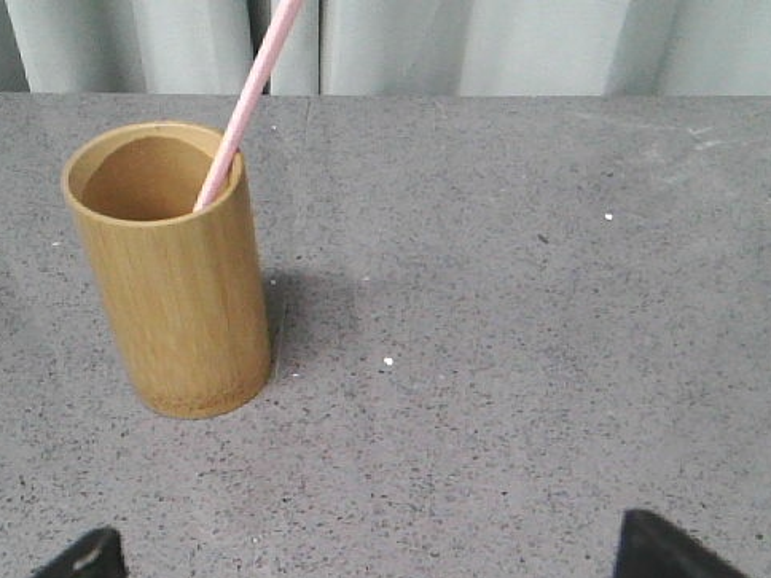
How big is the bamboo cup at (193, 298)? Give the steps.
True size ≈ 14.5 cm
Opposite edges: (136, 124), (230, 408)
Size in the image = √((230 − 136)² + (408 − 124)²) = 299 px
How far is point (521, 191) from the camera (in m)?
0.56
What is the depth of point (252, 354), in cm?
39.6
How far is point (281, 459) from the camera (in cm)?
39.4
